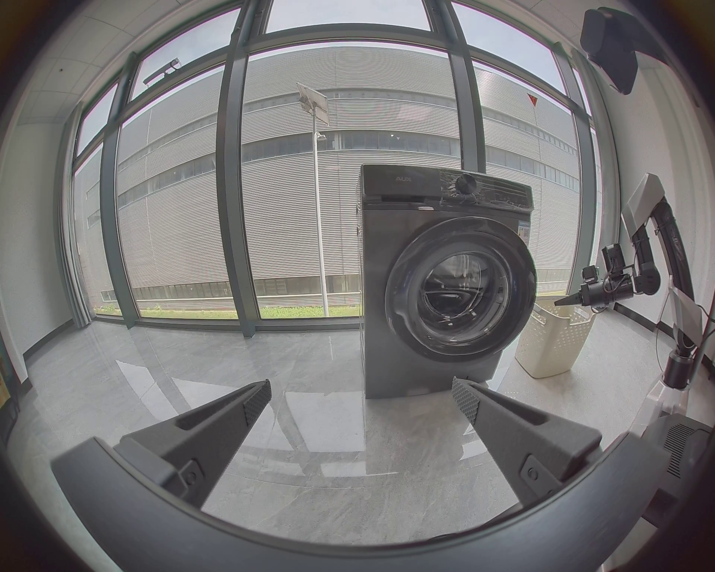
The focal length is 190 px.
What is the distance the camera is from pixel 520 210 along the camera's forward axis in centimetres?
48.4

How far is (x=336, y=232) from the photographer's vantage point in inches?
44.90

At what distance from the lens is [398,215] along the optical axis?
1.601ft

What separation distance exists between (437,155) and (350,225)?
27.59 inches

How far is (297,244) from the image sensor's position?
115.5 cm

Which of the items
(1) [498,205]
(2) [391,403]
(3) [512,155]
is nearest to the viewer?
(1) [498,205]

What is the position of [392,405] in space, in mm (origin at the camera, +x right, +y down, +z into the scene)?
(144, 476, 689)

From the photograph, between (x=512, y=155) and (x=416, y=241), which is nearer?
(x=416, y=241)

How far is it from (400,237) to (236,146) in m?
1.170

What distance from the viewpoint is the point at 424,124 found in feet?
3.067

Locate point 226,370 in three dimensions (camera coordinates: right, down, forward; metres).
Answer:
(-0.687, 0.449, 0.861)

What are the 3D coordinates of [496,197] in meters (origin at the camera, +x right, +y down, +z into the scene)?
(0.419, -0.265, 0.469)

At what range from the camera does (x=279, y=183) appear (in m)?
1.034

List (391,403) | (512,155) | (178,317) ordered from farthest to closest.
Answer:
(178,317) > (512,155) > (391,403)

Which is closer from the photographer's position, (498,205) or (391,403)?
(498,205)

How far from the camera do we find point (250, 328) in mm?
1162

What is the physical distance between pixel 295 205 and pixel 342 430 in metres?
1.157

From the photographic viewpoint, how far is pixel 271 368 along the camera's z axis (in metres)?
0.904

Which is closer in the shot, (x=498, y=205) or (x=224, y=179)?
(x=498, y=205)

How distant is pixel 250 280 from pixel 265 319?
0.300m

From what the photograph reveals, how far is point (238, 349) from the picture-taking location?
3.428 feet

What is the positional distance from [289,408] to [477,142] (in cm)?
164.5

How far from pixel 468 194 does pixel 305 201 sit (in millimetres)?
903
